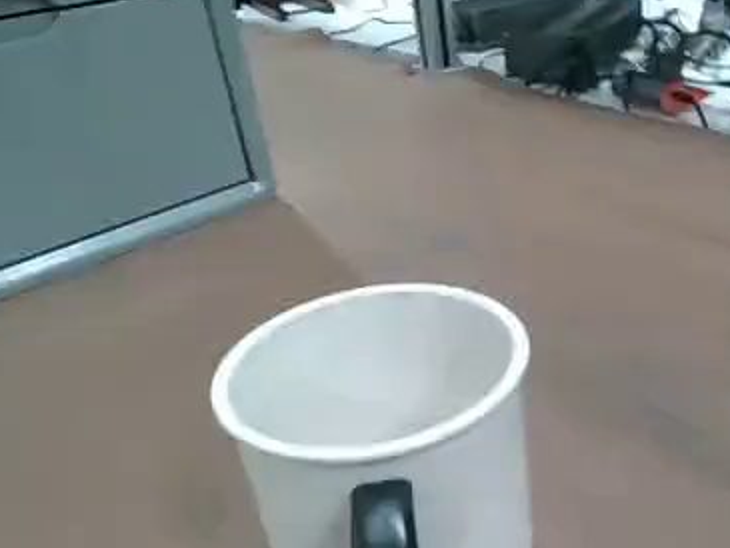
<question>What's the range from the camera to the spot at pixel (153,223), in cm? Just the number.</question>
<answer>62</answer>
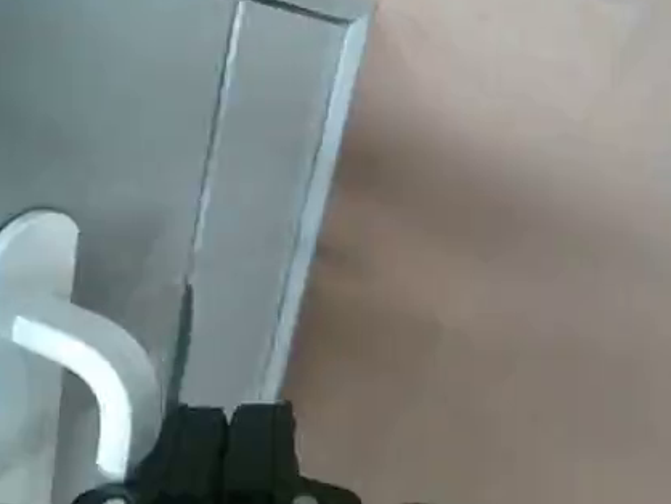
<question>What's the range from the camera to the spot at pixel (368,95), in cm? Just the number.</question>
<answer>35</answer>
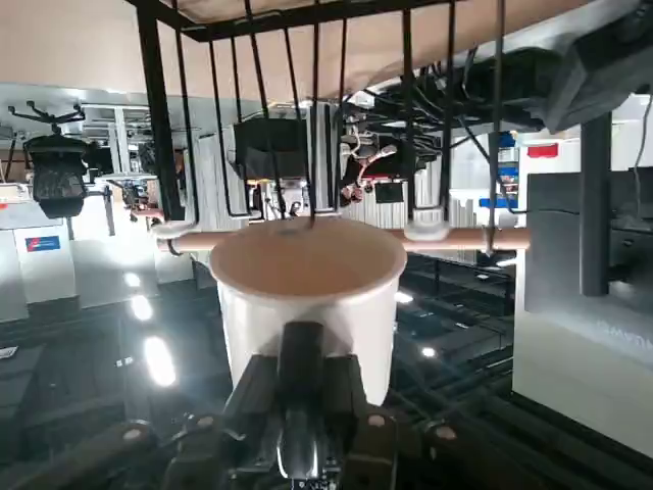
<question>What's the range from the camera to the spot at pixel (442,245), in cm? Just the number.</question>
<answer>24</answer>
